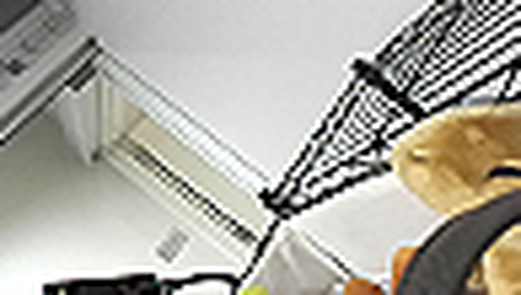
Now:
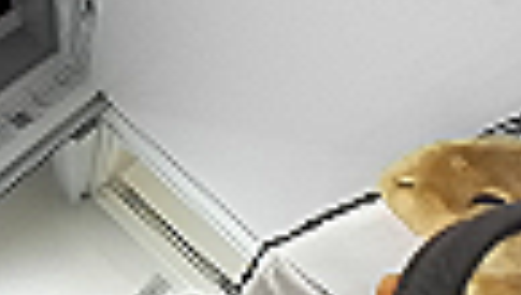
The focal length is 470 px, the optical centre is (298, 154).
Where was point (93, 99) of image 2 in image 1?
[84, 45]
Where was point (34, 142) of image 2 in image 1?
[31, 88]
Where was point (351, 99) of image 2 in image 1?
[328, 4]
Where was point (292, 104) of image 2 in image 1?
[272, 19]
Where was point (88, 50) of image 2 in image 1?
out of view
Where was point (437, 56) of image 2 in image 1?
out of view
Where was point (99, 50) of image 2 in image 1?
out of view
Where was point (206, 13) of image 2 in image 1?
out of view
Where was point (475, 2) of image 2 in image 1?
out of view
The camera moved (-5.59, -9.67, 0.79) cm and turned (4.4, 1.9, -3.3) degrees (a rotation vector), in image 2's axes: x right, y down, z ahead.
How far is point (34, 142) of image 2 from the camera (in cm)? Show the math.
In image 1: (31, 88)
Lens distortion: small
Without the rotation = (31, 88) rotated by (-4.4, -1.9, 3.3) degrees = (16, 108)
Shift in y = 108 - 142 = -34 px
Pixels from centre = 108 - 154 = -46 px
Depth = (focal length * move down - pixels from centre * move ahead) / shift = (470 * (-9.67) - (-46) * 0.79) / (-34) = (-4544.9 - (-36.34)) / (-34) = -4508.56 / (-34) = 132.6 cm
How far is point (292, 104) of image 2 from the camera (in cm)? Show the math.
In image 1: (272, 19)
Lens distortion: small
Without the rotation = (272, 19) rotated by (-4.4, -1.9, 3.3) degrees = (264, 55)
Shift in y = 55 - 104 = -49 px
Pixels from centre = 55 - 154 = -99 px
Depth = (focal length * move down - pixels from centre * move ahead) / shift = (470 * (-9.67) - (-99) * 0.79) / (-49) = (-4544.9 - (-78.21)) / (-49) = -4466.69 / (-49) = 91.2 cm
